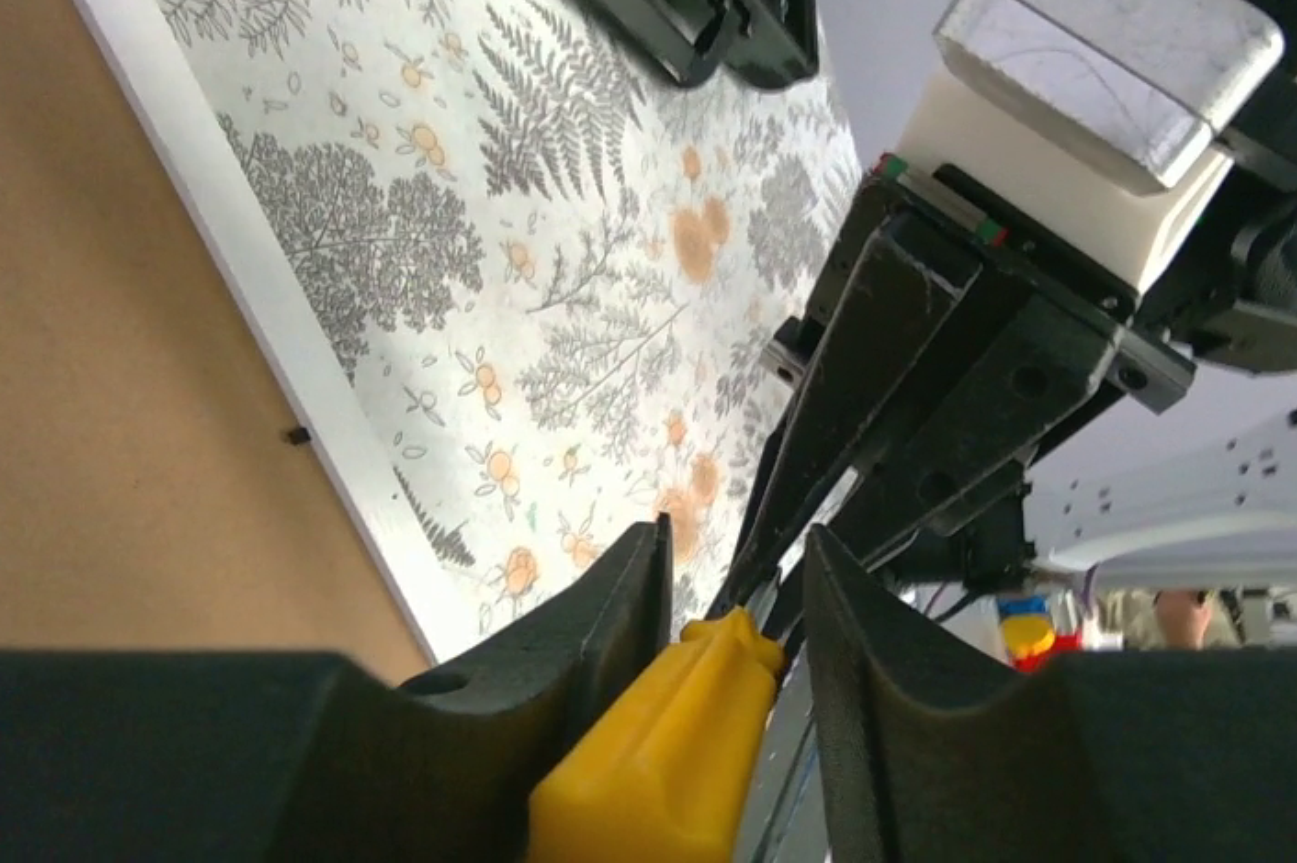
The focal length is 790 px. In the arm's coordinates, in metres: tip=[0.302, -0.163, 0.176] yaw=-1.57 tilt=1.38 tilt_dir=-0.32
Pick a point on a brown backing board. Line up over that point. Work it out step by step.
Brown backing board: at (158, 533)
Going straight down, the gripper lands at: (288, 580)
Gap right in the picture ≈ -0.035 m
Gap up in the picture ≈ 0.007 m
Picture right, in the arm's axes = (cos(yaw), sin(yaw)) = (cos(-1.57), sin(-1.57)) = (0.001, -1.000)
Picture up, in the arm's axes = (-sin(yaw), cos(yaw)) = (1.000, 0.001)
Move = gap right * picture right + gap up * picture up = -0.035 * (0.001, -1.000) + 0.007 * (1.000, 0.001) = (0.007, 0.035) m
Target = tip + move = (0.302, -0.163) + (0.007, 0.035) = (0.309, -0.128) m
Length of the move = sqrt(0.007^2 + 0.035^2) = 0.036 m
Lined up already (within 0.02 m)? 0.036 >= 0.02, so no
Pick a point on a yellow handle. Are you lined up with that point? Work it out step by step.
Yellow handle: at (640, 799)
Going straight down, the gripper lands at: (288, 580)
Gap right in the picture ≈ -0.062 m, ignoring height (the point only appears right of the landing spot because of the viewpoint)
Gap up in the picture ≈ -0.040 m
Picture right, in the arm's axes = (cos(yaw), sin(yaw)) = (cos(-1.57), sin(-1.57)) = (0.001, -1.000)
Picture up, in the arm's axes = (-sin(yaw), cos(yaw)) = (1.000, 0.001)
Move = gap right * picture right + gap up * picture up = -0.062 * (0.001, -1.000) + (-0.040) * (1.000, 0.001) = (-0.040, 0.062) m
Target = tip + move = (0.302, -0.163) + (-0.040, 0.062) = (0.262, -0.101) m
Length of the move = sqrt((-0.040)^2 + 0.062^2) = 0.074 m
Lined up (within 0.02 m)? 0.074 >= 0.02, so no
